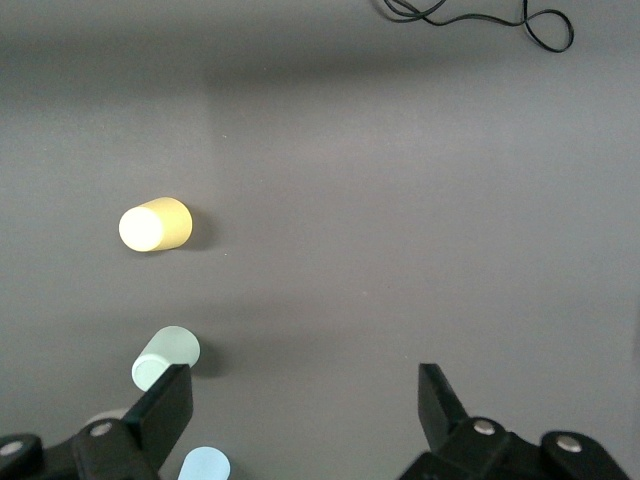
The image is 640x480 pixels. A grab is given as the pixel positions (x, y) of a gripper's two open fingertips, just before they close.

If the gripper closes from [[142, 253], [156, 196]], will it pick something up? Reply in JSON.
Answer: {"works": true}

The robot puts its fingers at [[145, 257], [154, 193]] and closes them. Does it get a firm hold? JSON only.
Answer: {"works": true}

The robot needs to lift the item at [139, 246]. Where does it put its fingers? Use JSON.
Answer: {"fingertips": [[147, 195], [164, 256]]}

